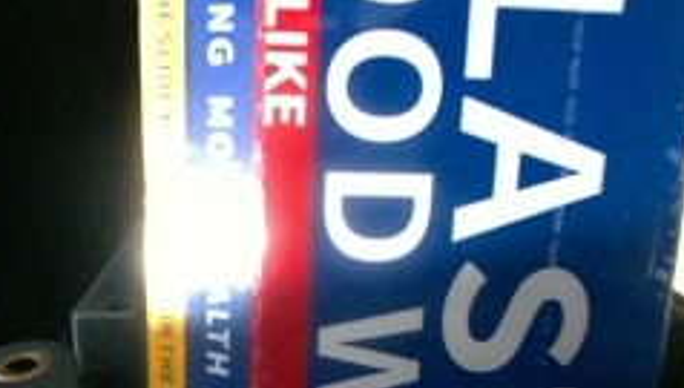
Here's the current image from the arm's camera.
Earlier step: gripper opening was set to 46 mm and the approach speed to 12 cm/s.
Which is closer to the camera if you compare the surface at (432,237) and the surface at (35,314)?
surface at (432,237)
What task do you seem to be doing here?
Possibly handling or inspecting books or packages; the exact task isn't clear.
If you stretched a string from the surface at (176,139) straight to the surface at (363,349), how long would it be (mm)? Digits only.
30
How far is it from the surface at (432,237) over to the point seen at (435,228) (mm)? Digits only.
1
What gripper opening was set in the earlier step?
The gripper opening was set to 46 mm.
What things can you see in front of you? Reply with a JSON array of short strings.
["blue printed surface with large white letters", "red strip with white lettering", "narrower blue strip with white lettering", "yellow strip with dark lettering", "grey part", "rounded part with a ringed hole"]
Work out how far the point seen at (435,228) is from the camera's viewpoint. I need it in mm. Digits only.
65
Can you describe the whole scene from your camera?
Brightly coloured printed surfaces, looking like book spines or packaging, fill most of the view, with their lettering running sideways. A strong glare washes out part of the print on the left. Beyond that the background is very dark, with a grey part and a rounded piece with a ringed hole in the lower left.
